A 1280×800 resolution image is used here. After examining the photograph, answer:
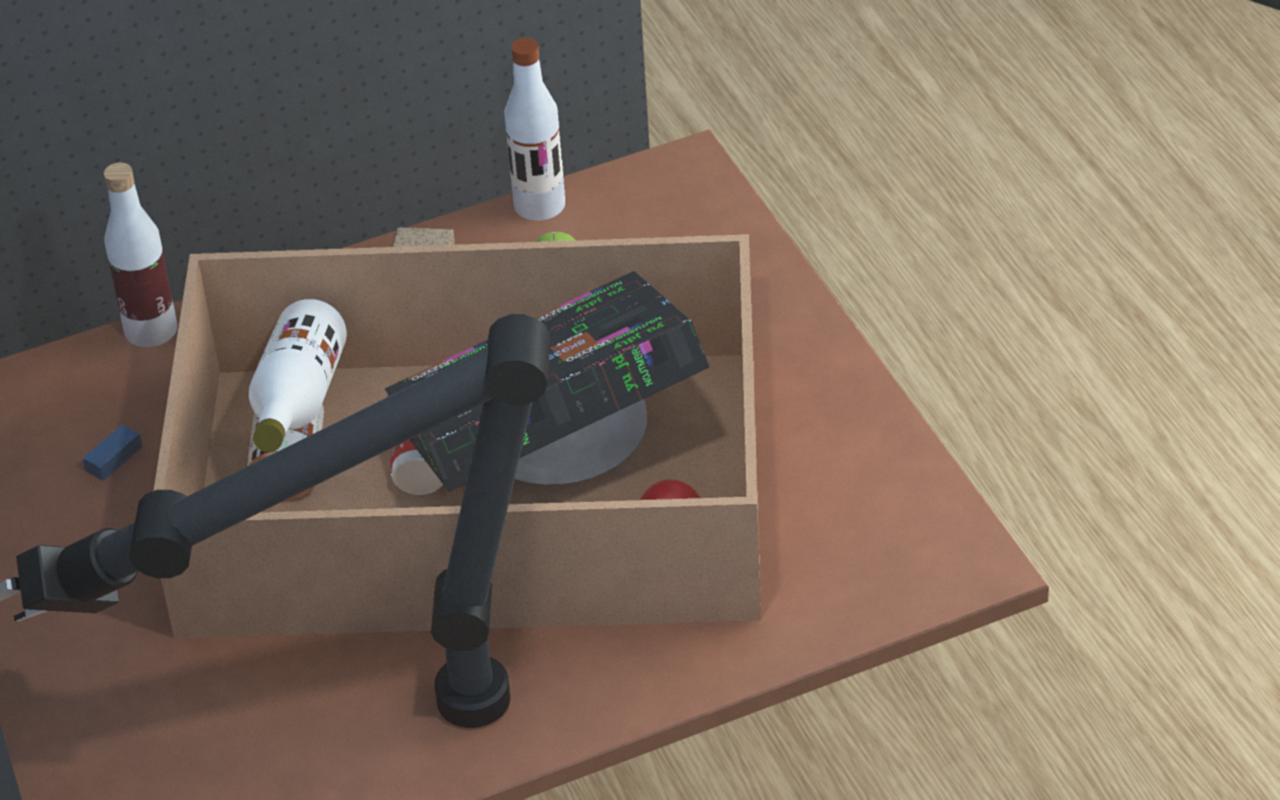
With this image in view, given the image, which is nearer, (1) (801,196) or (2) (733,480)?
(2) (733,480)

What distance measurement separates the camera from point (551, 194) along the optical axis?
3.777 metres

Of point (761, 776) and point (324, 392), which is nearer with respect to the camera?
point (324, 392)

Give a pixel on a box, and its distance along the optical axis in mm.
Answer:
(112,452), 3527 mm

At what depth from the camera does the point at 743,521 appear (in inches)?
127.36

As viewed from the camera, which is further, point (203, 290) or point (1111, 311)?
point (1111, 311)

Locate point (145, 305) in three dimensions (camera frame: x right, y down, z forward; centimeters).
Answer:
(-54.7, -10.5, 363.3)

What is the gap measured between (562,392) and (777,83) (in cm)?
185.2

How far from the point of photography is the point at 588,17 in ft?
13.155

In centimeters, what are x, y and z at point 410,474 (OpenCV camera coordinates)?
(-24.1, 7.8, 345.6)

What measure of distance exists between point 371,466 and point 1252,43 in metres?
2.081

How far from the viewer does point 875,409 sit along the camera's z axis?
139.62 inches

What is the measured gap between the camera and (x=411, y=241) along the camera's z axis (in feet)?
12.253

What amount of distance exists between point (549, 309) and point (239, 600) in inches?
19.56

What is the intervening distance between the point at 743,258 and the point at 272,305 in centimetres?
51.8

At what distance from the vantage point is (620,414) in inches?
139.44

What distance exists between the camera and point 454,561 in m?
3.116

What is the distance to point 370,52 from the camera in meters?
3.904
